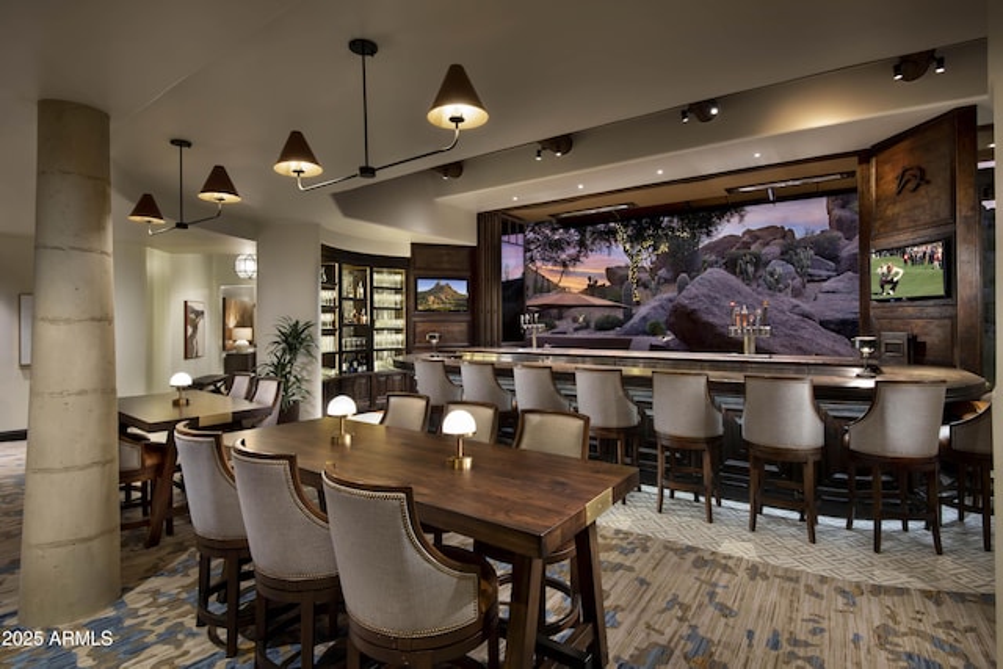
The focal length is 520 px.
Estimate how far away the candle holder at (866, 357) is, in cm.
446.9
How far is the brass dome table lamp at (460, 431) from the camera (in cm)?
230.7
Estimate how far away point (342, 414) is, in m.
2.867
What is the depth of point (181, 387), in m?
4.445
